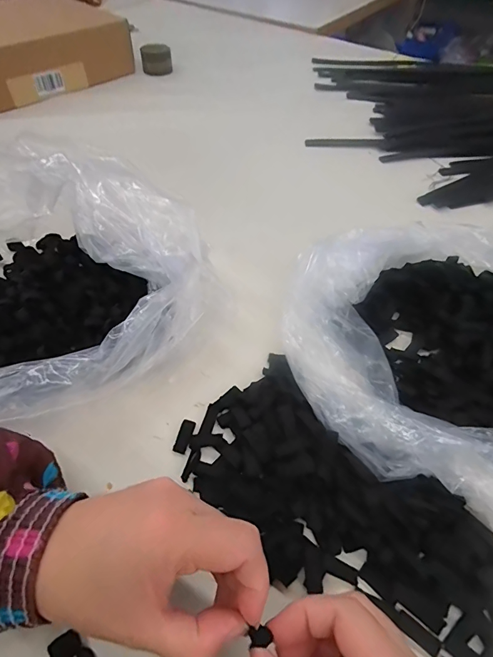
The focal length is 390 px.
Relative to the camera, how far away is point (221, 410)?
314mm

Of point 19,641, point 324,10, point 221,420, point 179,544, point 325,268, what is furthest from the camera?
point 324,10

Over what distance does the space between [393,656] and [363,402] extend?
0.144 m

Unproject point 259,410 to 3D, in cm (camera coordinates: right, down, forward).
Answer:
(1.0, 6.3, 29.7)

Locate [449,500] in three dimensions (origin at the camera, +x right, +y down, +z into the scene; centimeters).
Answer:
(13.1, 11.1, 25.1)

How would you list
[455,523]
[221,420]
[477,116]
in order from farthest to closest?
[477,116] → [221,420] → [455,523]

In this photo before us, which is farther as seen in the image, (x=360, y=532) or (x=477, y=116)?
(x=477, y=116)

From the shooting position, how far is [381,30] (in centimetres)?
160.0

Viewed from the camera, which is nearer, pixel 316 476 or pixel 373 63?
pixel 316 476

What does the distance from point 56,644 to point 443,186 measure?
0.633 metres

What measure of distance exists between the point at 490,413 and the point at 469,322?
85 millimetres

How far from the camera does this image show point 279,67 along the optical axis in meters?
0.816

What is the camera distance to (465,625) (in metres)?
0.231

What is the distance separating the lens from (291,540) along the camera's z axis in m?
0.251

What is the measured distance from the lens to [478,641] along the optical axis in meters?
0.226

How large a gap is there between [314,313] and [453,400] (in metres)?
0.131

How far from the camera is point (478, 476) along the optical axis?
0.243 metres

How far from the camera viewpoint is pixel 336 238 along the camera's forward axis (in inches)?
14.68

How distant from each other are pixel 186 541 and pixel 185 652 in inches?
1.95

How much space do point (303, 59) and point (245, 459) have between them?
2.908 feet

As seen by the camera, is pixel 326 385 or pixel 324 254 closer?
pixel 326 385

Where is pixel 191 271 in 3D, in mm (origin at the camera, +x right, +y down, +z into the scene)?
(-42, -43, 297)

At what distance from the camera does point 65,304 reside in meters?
0.338
